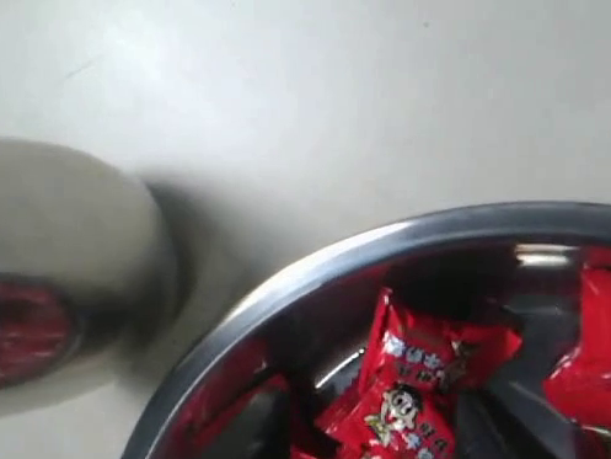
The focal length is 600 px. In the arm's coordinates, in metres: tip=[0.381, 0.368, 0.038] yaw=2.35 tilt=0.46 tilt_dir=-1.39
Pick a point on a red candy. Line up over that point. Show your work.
Red candy: at (398, 446)
Going straight down, the gripper lands at: (423, 385)
Offset right in the picture ≈ -0.006 m
Offset up in the picture ≈ -0.017 m
Picture right, in the arm's axes = (cos(yaw), sin(yaw)) = (cos(2.35), sin(2.35)) = (-0.703, 0.711)
Picture up, in the arm's axes = (-sin(yaw), cos(yaw)) = (-0.711, -0.703)
Move = offset right × picture right + offset up × picture up = -0.006 × (-0.703, 0.711) + (-0.017) × (-0.711, -0.703) = (0.016, 0.008) m
Target = tip + move = (0.381, 0.368) + (0.016, 0.008) = (0.397, 0.376) m
Length of the move = √(0.016² + 0.008²) = 0.018 m
Lined up already (within 0.02 m)? 0.018 < 0.02, so yes
